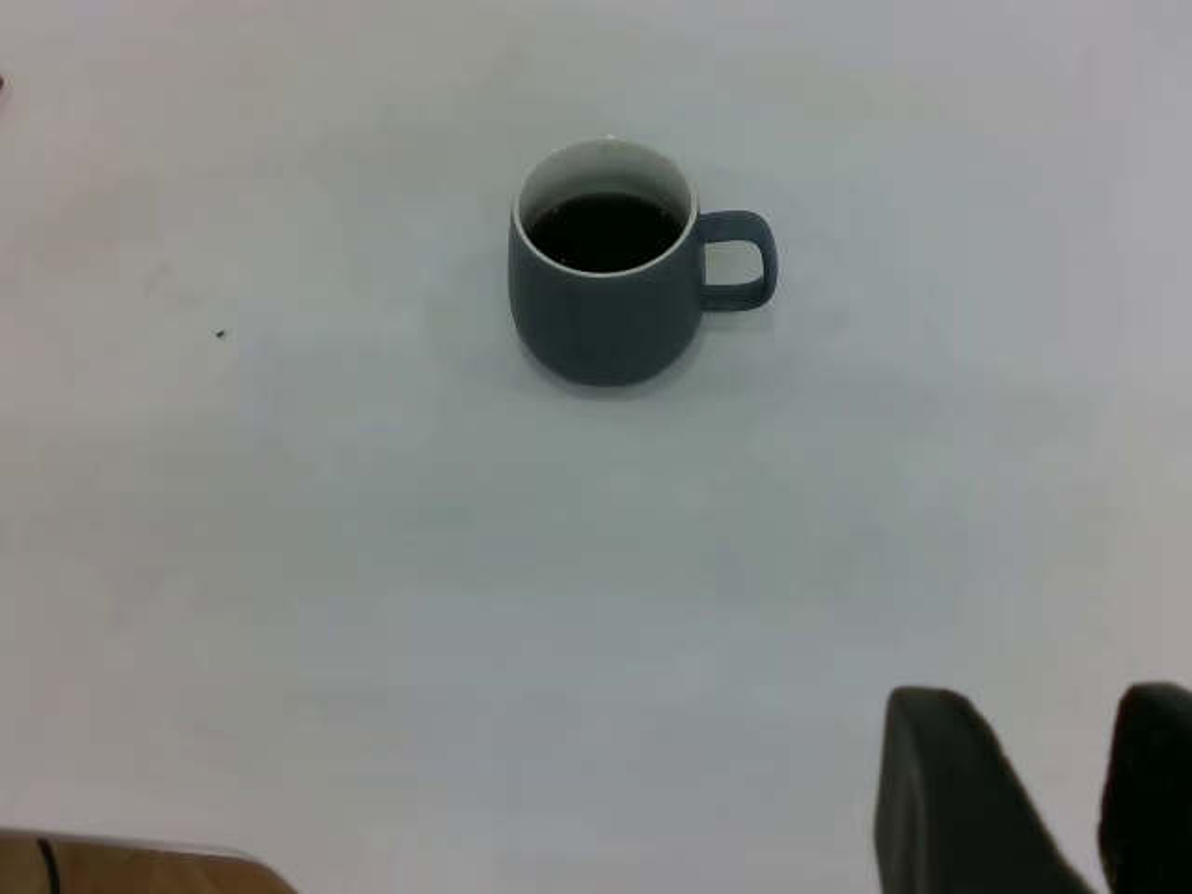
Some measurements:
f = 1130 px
<question>Quick check: the cup wider than 8cm?
1) Yes 2) No</question>
<answer>1</answer>
<question>How far from the camera would you say the cup is?
1) 110cm 2) 51cm</question>
<answer>2</answer>
